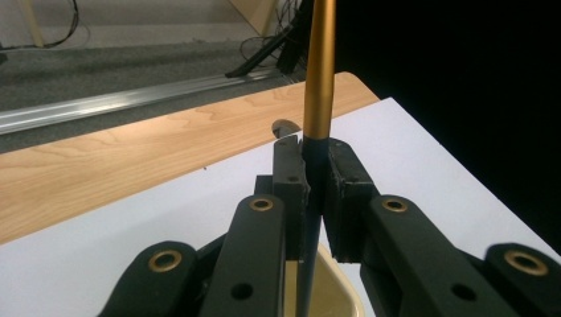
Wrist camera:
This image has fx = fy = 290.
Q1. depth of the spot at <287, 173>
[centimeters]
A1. around 8.3 cm

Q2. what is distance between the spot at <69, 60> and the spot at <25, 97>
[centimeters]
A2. around 26.2 cm

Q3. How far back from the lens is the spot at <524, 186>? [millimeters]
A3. around 500 mm

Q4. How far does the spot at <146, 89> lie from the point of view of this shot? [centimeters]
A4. around 124.7 cm

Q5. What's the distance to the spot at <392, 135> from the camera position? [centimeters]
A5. around 47.5 cm

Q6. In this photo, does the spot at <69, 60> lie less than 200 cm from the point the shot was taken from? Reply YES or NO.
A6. YES

